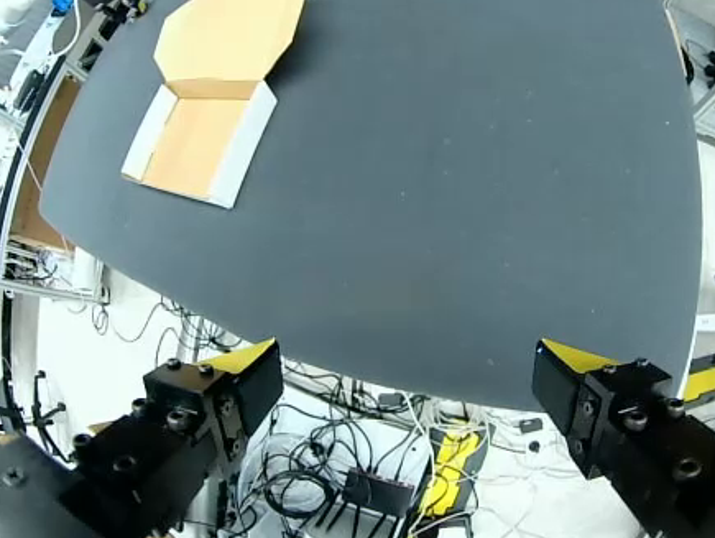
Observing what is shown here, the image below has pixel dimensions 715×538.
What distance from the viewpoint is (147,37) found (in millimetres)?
516

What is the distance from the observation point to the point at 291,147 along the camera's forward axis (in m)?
0.356

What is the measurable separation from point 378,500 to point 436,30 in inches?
45.24

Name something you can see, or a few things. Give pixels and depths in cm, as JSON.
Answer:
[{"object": "box", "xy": [202, 135], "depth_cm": 39.9}]

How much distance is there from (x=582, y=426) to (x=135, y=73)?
773mm

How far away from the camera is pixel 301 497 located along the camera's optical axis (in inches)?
37.47

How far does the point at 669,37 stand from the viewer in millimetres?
239

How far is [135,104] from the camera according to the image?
46.8 cm

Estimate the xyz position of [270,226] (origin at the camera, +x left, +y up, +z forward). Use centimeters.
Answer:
(9.1, 4.2, 34.9)

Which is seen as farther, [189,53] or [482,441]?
[482,441]

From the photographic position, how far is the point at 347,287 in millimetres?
318

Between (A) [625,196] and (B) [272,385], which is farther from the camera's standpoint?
(A) [625,196]

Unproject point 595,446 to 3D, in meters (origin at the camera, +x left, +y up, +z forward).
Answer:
(-0.054, -0.045, 0.060)

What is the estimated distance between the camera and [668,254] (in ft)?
0.767

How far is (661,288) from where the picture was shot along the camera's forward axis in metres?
0.233

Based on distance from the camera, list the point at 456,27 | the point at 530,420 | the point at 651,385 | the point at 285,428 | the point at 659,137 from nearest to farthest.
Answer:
the point at 651,385 < the point at 659,137 < the point at 456,27 < the point at 530,420 < the point at 285,428

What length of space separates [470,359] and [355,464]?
0.842 meters

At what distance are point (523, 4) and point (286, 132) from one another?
1.120 feet
